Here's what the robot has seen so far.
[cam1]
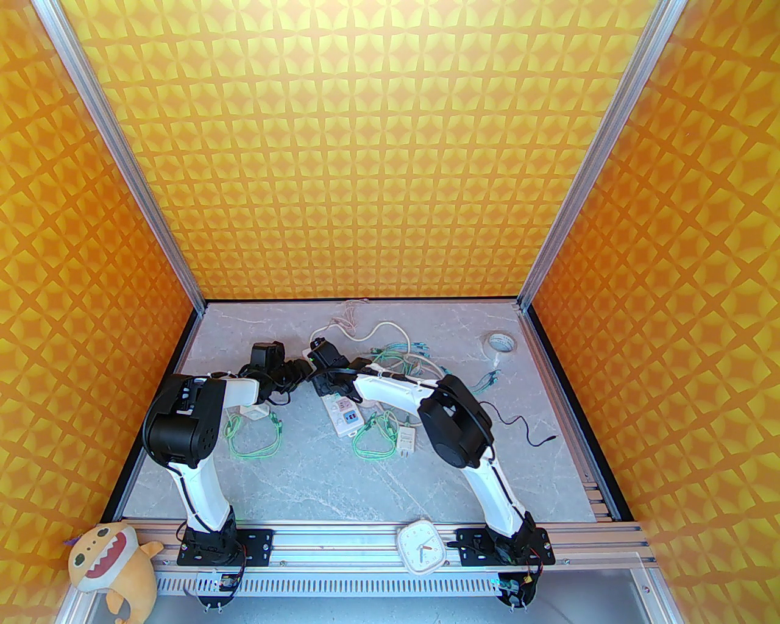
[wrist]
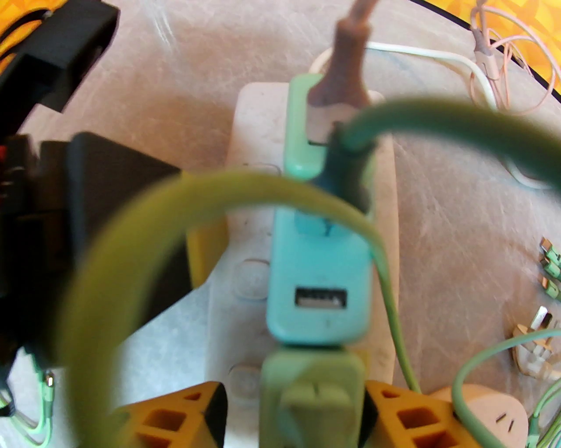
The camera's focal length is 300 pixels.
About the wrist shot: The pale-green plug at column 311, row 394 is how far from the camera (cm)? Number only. 5.4
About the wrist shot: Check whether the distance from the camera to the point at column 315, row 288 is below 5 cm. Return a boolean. False
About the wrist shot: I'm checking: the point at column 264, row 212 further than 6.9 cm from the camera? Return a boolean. True
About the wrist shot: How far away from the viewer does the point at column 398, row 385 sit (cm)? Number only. 12.9
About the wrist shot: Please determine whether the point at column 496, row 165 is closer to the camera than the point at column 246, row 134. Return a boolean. False
